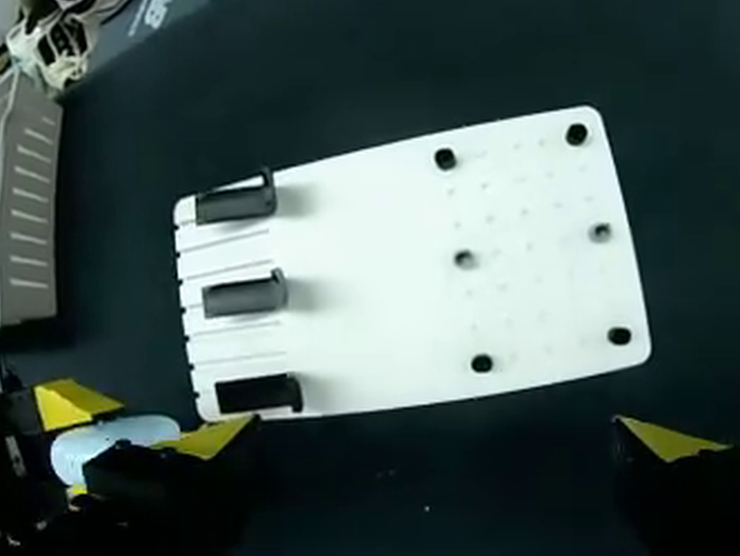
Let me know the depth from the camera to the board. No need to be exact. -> 276 mm
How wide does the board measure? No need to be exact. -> 158 mm
